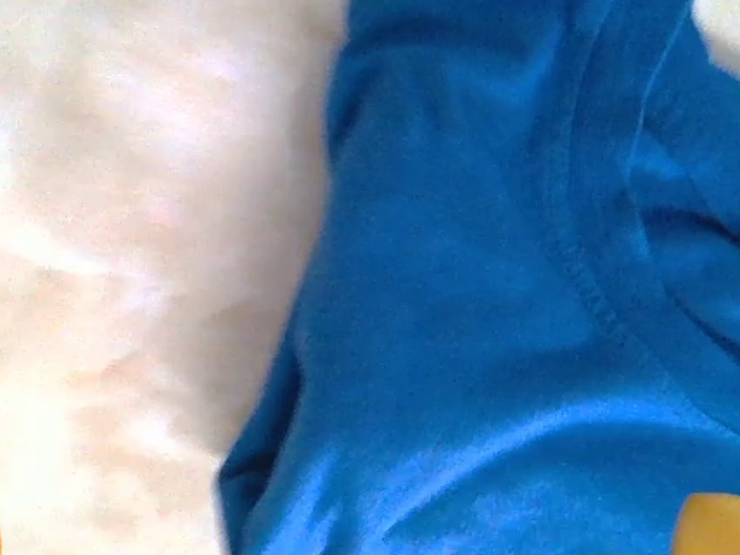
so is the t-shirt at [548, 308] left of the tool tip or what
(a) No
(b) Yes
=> a
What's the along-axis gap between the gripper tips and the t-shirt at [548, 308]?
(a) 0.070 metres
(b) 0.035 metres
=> a
